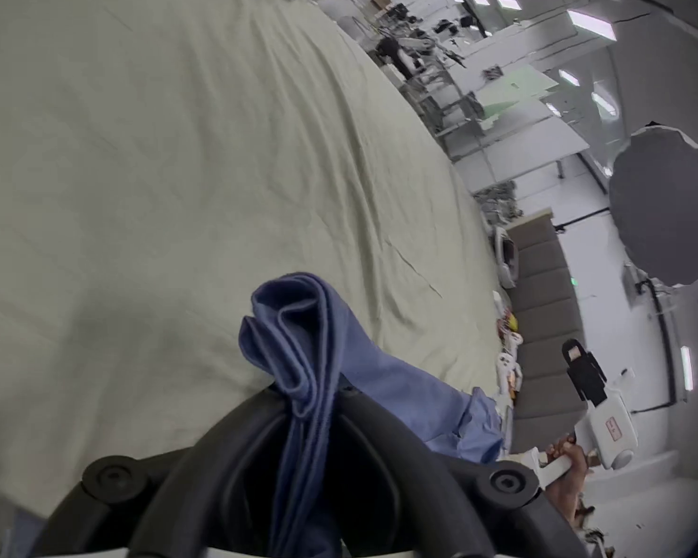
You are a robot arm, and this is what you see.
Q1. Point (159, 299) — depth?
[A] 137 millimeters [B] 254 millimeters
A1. A

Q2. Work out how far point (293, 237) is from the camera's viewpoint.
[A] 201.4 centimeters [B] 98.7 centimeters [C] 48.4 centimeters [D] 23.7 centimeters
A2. D

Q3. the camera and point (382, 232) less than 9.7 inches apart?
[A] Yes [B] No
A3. B

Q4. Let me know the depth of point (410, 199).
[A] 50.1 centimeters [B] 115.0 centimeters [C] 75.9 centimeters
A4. A

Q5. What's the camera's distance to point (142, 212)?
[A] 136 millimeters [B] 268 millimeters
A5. A

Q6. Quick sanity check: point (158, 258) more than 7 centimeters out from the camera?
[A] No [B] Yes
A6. B

